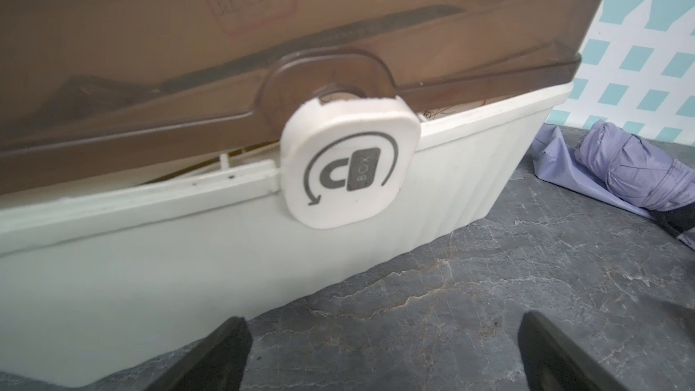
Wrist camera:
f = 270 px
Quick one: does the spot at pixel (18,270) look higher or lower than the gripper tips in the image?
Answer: Higher
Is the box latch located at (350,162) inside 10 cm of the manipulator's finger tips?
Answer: Yes
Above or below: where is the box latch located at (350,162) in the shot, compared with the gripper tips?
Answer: Above
